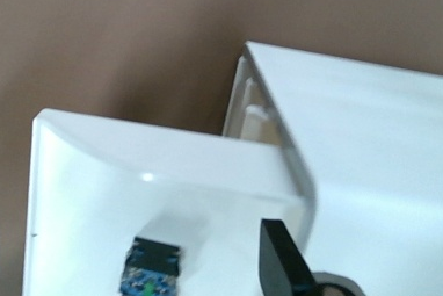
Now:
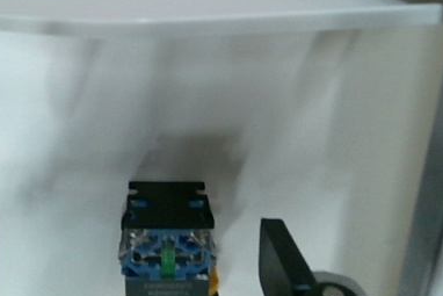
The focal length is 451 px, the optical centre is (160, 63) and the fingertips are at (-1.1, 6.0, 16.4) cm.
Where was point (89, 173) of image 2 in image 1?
[111, 226]
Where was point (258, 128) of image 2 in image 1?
[217, 222]
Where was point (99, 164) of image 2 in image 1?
[119, 222]
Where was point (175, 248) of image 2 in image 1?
[154, 284]
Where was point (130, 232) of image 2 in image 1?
[130, 268]
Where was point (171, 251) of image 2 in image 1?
[151, 285]
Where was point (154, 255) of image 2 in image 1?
[141, 285]
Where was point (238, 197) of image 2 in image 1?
[198, 260]
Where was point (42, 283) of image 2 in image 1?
[63, 287]
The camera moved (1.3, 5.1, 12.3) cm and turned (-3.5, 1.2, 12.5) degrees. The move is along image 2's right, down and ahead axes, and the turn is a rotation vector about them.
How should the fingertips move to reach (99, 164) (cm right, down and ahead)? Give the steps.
Match in image 1: (119, 222)
Lens distortion: small
Without the rotation = (119, 222) rotated by (3.5, -1.2, -12.5) degrees = (142, 198)
Parallax in x = 142 - 99 = 43 px
Pixels from centre = 142 - 160 = -18 px
Depth = (focal length * move right - pixels from centre * move ahead) / parallax = (451 * 1.3 - (-18) * 12.3) / 43 = (586.3 - (-221.4)) / 43 = 807.7 / 43 = 18.8 cm
Right of the camera = (x - centre x) * depth / focal length = (99 - 160) * 18.8 / 451 = -2.5 cm
Down from the camera = (y - centre y) * depth / focal length = (164 - 63) * 18.8 / 451 = 4.2 cm
Offset = (right, down, depth) - fingertips = (-2.5, 4.2, 18.8) - (-1.1, 6.0, 16.4) = (-1.4, -1.8, 2.4) cm
Between the fingers? no
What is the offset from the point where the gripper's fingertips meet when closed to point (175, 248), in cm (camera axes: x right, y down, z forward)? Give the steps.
Match in image 1: (154, 284)
Lens distortion: small, but there's too little parallax to triangulate reliably
Estimated depth ≈ 16.7 cm
Right of the camera = (x - centre x) * depth / focal length = (175 - 160) * 16.7 / 451 = 0.6 cm
Down from the camera = (y - centre y) * depth / focal length = (248 - 63) * 16.7 / 451 = 6.9 cm
Offset = (right, down, depth) - fingertips = (0.6, 6.9, 16.7) - (-1.1, 6.0, 16.4) = (1.7, 0.9, 0.3) cm
Between the fingers? yes
